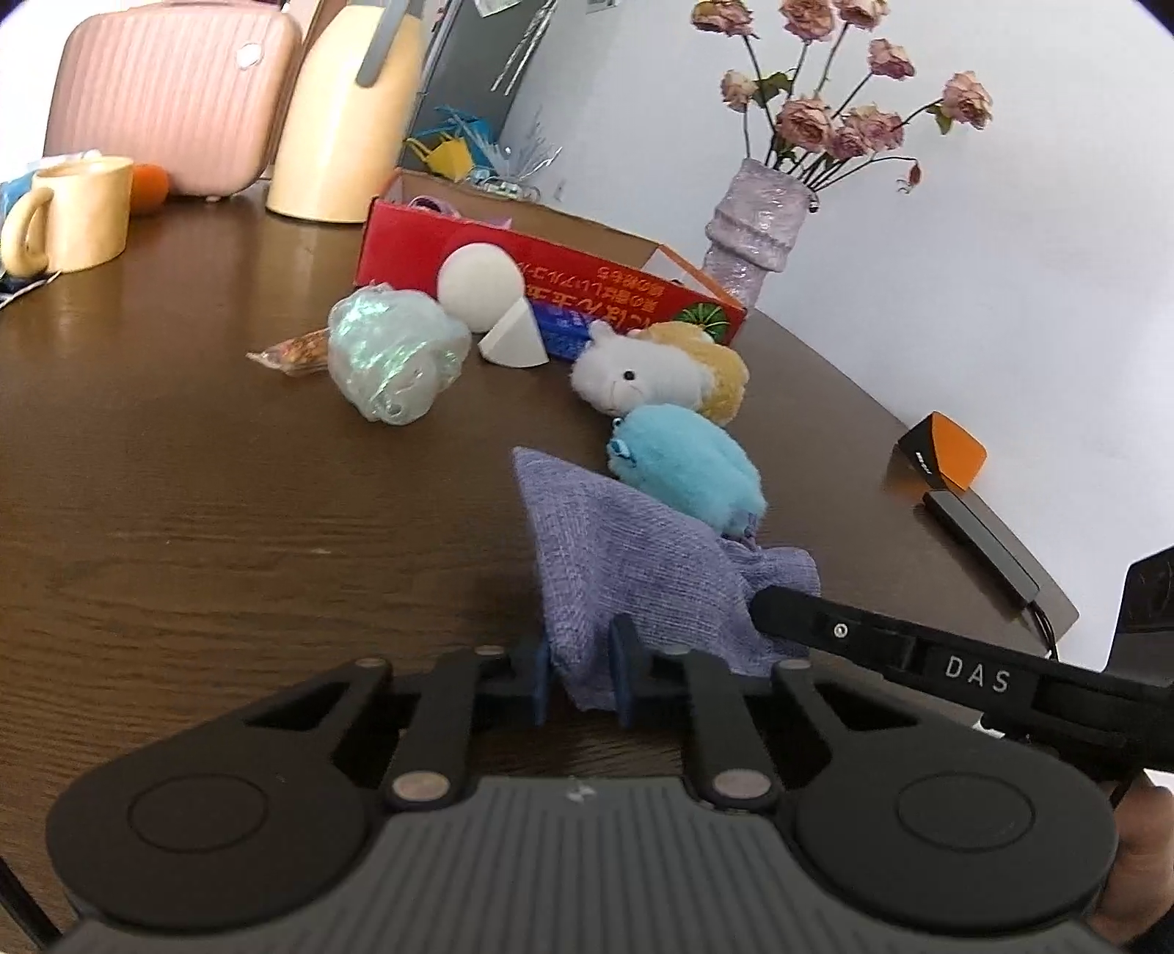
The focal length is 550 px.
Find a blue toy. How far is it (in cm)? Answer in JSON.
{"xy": [666, 452], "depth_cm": 26.3}
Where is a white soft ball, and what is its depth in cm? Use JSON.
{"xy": [478, 282], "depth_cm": 34.9}
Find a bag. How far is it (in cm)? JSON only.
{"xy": [189, 111], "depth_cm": 36.0}
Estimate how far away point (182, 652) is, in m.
0.12
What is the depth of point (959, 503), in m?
0.48
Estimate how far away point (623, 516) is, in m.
0.16
